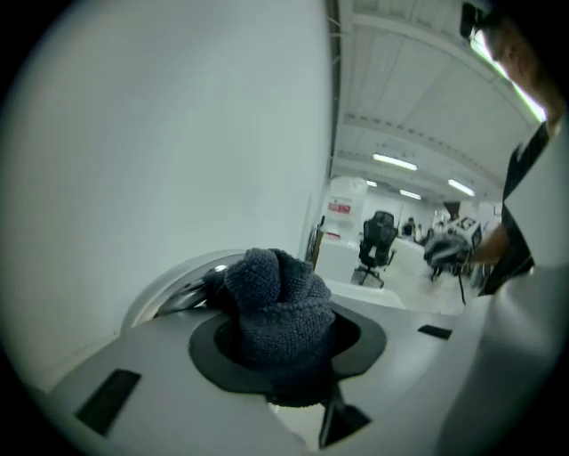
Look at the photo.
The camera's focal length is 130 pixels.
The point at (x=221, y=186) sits 0.179 meters from the camera.
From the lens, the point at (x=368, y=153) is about 3.054 meters away.
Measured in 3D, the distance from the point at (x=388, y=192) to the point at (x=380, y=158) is 2.894 meters.
